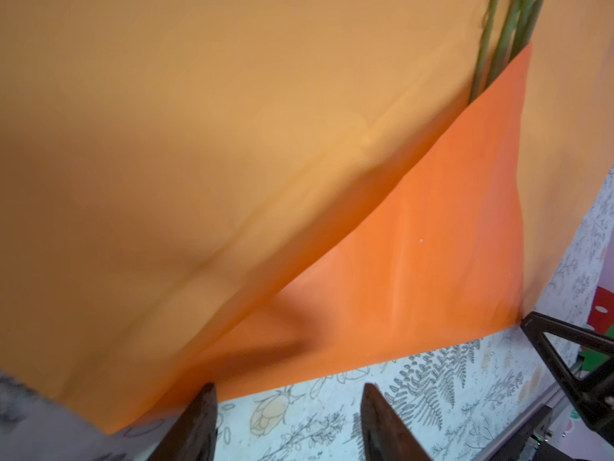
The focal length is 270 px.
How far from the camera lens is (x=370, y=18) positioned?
0.11 metres

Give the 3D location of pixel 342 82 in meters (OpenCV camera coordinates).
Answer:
(0.012, -0.051, 0.102)

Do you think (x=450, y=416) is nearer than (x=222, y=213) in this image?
No

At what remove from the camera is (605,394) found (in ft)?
0.70

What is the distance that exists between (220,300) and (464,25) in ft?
0.54

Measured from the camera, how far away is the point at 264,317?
99 millimetres

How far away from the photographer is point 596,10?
243 mm

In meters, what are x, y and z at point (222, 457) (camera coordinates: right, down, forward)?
(-0.033, 0.083, 0.100)

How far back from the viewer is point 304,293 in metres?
0.11

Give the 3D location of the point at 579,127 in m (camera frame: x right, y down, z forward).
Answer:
(0.255, -0.090, 0.274)

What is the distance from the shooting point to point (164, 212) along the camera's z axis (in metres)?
0.07

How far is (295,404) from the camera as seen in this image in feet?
0.39

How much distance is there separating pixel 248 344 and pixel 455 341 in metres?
0.17

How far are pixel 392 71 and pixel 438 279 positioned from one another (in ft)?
0.37

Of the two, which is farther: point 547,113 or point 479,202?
point 547,113

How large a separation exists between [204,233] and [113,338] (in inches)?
1.44

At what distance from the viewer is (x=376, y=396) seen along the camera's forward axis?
0.08 meters

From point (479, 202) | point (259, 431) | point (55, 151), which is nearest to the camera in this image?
point (55, 151)

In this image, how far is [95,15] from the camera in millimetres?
60

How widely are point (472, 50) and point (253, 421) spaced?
0.20m

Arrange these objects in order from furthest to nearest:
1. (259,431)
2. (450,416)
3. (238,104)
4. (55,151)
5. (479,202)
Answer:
1. (450,416)
2. (479,202)
3. (259,431)
4. (238,104)
5. (55,151)

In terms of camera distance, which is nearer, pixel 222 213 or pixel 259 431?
pixel 222 213

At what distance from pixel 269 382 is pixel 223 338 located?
30 millimetres
